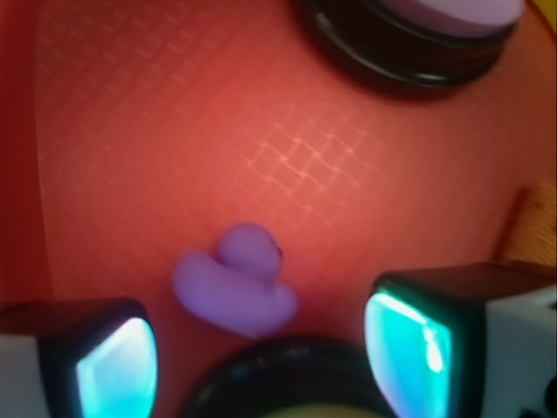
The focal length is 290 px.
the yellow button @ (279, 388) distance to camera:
8.0 cm
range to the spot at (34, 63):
10.3 cm
